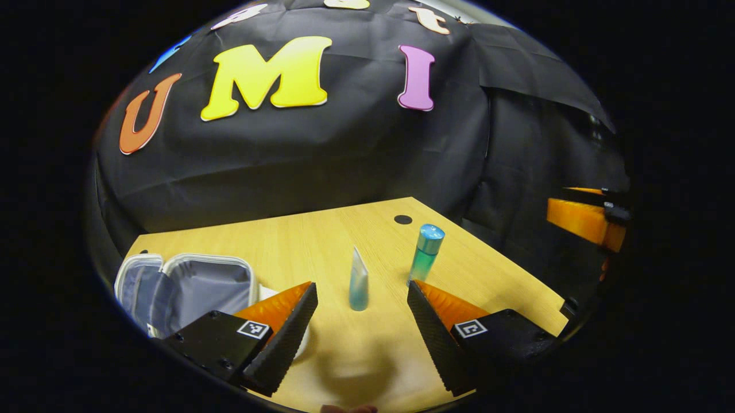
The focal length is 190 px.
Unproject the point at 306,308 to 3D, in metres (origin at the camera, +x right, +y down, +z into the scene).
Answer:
(-0.041, 0.078, 0.102)

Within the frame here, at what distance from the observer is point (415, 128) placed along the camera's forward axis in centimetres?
53.0

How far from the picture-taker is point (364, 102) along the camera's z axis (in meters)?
0.43

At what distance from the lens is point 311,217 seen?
49.1cm

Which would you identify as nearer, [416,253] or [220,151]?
[416,253]

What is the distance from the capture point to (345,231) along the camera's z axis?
442 millimetres

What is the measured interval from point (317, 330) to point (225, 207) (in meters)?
0.41

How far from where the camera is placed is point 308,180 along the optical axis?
0.47 metres

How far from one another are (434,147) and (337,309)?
0.62m

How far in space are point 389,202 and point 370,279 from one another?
1.142ft

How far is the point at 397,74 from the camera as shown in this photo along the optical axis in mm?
421

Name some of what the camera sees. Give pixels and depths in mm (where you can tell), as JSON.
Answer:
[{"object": "small white suitcase", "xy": [189, 287]}, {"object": "clear blue squeeze tube", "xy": [359, 283]}, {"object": "wooden table", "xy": [322, 241], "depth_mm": 402}, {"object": "blue cap", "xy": [430, 238], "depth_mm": 219}]

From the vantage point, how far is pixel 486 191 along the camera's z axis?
2.259 feet

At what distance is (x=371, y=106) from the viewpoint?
1.465 ft

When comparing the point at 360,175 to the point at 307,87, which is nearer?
the point at 307,87

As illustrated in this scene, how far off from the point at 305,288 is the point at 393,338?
17.7cm

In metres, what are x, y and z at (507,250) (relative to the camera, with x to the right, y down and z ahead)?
(0.624, 0.214, 0.613)
